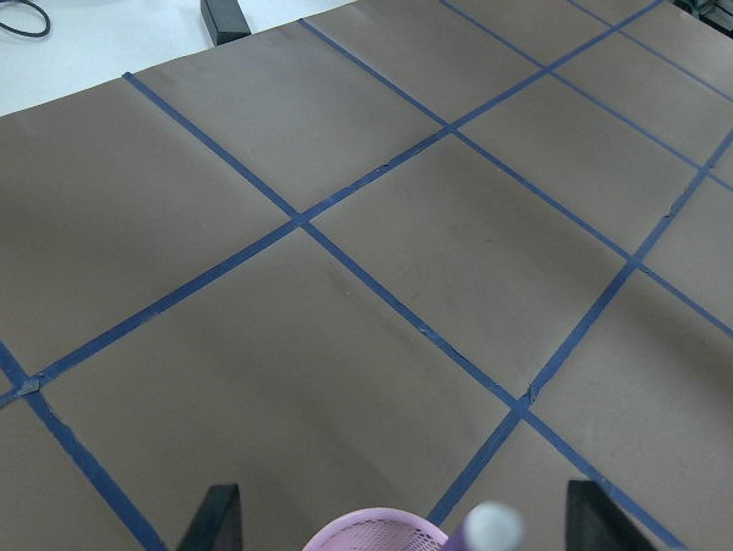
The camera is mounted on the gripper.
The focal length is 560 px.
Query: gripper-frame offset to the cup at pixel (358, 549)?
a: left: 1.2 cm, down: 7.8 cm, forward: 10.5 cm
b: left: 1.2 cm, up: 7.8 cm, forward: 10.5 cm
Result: a: left: 1.2 cm, down: 7.8 cm, forward: 10.5 cm
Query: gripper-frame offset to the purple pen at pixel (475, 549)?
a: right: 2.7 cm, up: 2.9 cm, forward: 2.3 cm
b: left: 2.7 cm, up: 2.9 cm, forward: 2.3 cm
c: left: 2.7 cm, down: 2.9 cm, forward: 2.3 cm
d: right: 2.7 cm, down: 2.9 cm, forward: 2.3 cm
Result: d: right: 2.7 cm, down: 2.9 cm, forward: 2.3 cm
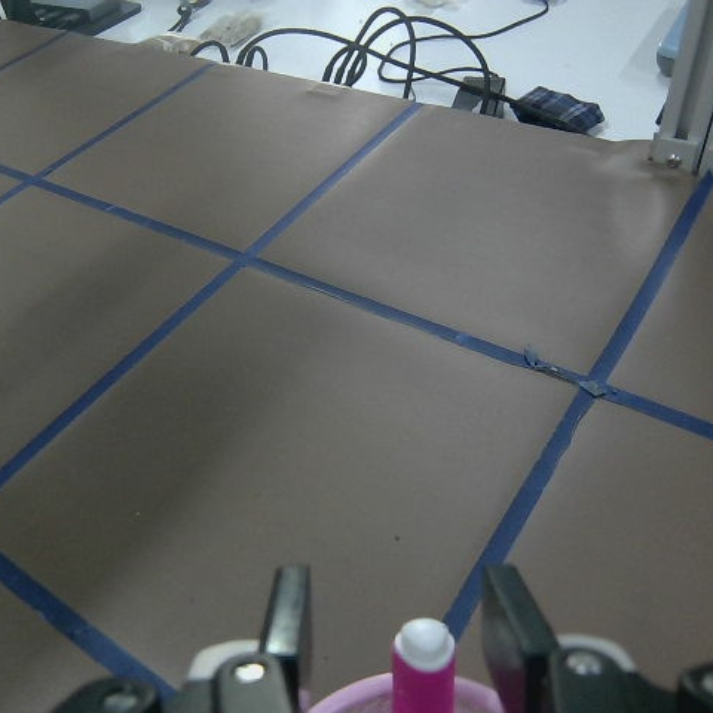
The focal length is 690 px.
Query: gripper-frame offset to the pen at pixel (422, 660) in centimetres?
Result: right: 0.7 cm, down: 1.4 cm, forward: 0.1 cm
